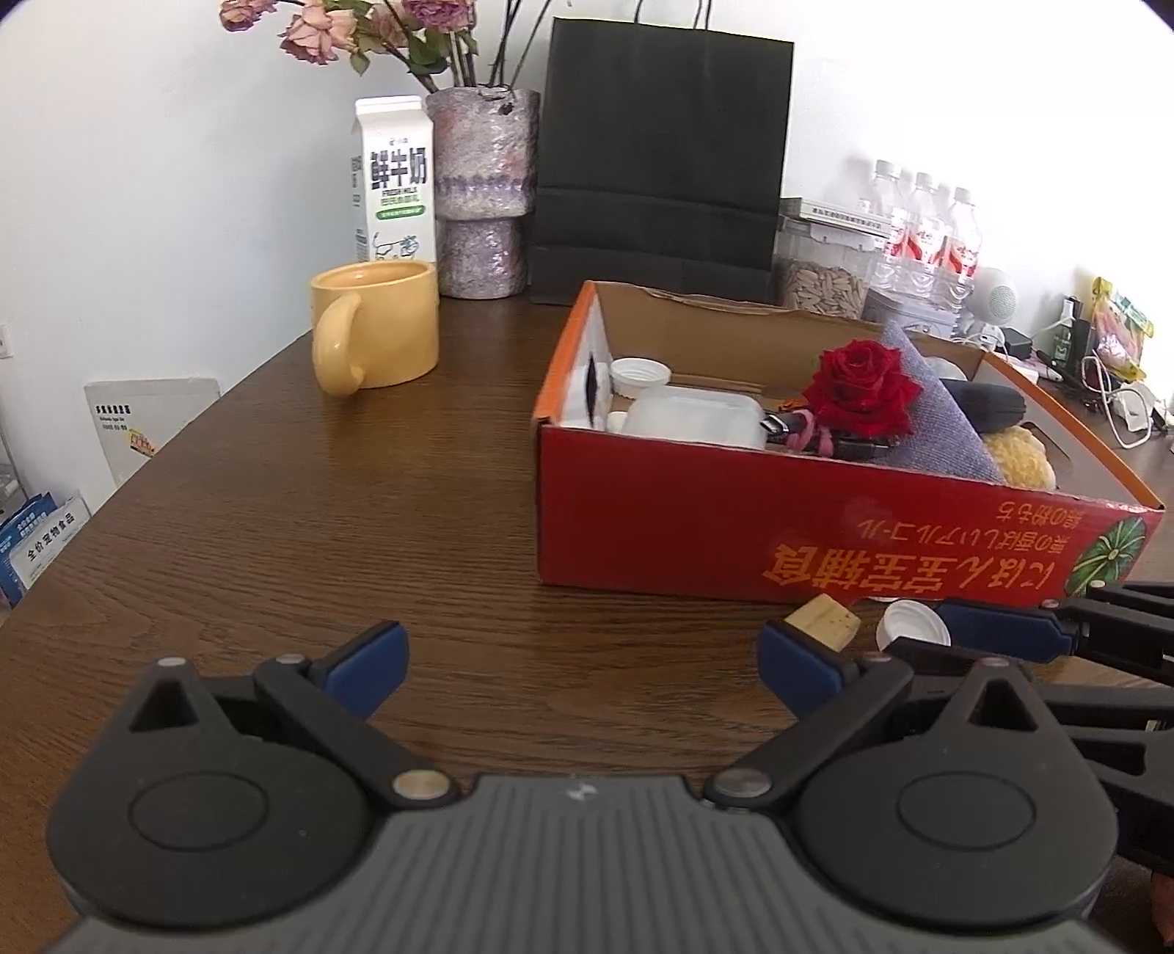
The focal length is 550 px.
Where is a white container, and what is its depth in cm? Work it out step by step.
Pixel: (694, 417)
Edges: (628, 408), (762, 422)
Apparent size = √((762 − 628)² + (422 − 408)²) = 135 px
Physical size ≈ 5.9 cm
Distance from the camera = focal length × physical size ÷ apparent size = 550 × 5.9 ÷ 135 = 24.0 cm
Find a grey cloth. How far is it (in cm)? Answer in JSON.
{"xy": [936, 426], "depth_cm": 22.6}
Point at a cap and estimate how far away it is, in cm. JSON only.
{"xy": [916, 622], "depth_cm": 16.9}
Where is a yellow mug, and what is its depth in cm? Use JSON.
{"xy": [375, 327], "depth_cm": 33.7}
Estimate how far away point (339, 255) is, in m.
0.64
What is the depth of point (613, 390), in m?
0.37
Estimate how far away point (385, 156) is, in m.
0.43
